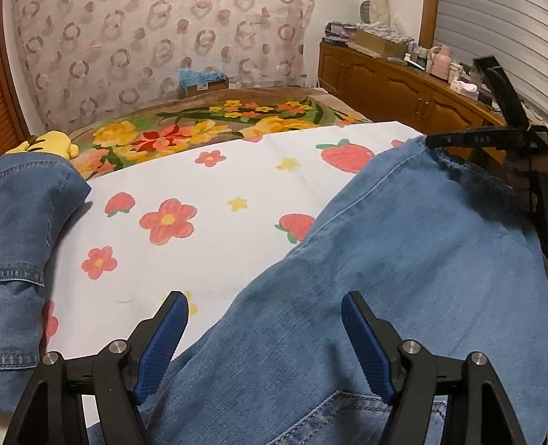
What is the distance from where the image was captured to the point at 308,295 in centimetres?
14.5

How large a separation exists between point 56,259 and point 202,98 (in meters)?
1.170

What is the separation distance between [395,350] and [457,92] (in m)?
1.526

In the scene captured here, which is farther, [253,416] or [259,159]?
[259,159]

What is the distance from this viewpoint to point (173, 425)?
8.7 centimetres

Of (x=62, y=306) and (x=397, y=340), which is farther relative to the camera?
(x=62, y=306)

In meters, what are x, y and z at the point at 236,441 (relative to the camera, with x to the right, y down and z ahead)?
(-0.016, 0.100, 0.085)

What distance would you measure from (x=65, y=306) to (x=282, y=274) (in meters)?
0.171

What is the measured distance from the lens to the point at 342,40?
152.0 centimetres

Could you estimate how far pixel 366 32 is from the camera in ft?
4.345

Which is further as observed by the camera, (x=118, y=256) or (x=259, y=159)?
(x=259, y=159)

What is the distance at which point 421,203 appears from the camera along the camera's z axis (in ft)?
0.699

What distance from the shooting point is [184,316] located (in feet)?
0.349

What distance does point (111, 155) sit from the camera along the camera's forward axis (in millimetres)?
730

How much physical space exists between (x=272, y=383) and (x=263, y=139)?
27.7 centimetres

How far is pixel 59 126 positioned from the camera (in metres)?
1.296

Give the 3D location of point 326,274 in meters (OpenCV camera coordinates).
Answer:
(0.033, 0.033, 0.157)
